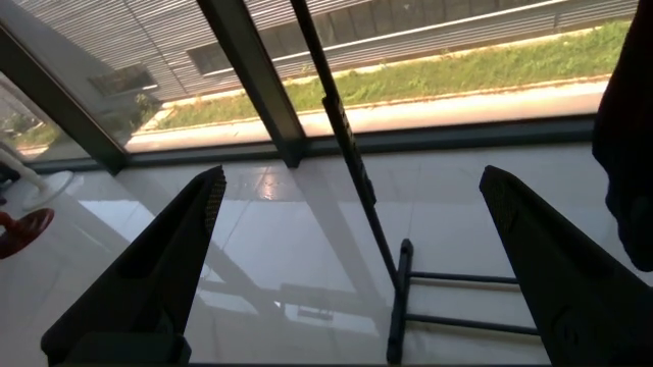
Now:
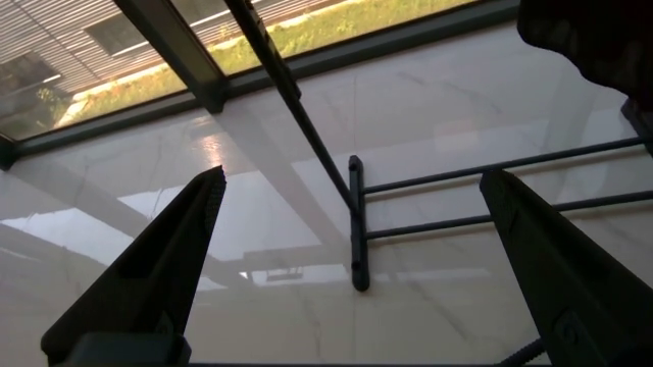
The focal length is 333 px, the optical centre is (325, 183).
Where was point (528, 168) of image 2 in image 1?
hidden
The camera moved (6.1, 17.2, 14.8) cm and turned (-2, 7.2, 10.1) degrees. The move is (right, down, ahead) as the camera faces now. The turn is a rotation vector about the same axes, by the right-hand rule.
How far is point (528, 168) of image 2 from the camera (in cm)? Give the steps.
Same point in image 1: hidden, so can't triangulate
Depth ≈ 59.4 cm
